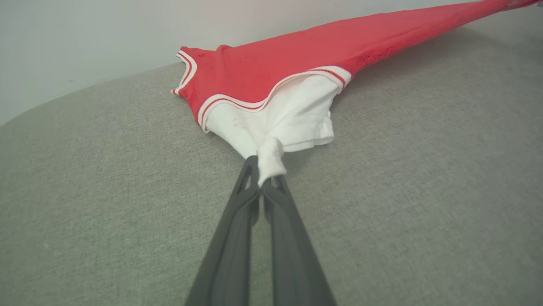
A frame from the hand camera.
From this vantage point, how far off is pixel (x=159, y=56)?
492 mm
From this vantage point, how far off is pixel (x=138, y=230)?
149 mm
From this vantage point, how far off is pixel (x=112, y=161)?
193 mm
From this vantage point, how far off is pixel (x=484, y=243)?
129 mm
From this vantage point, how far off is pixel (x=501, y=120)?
182 mm
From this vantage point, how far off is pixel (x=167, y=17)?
438 mm
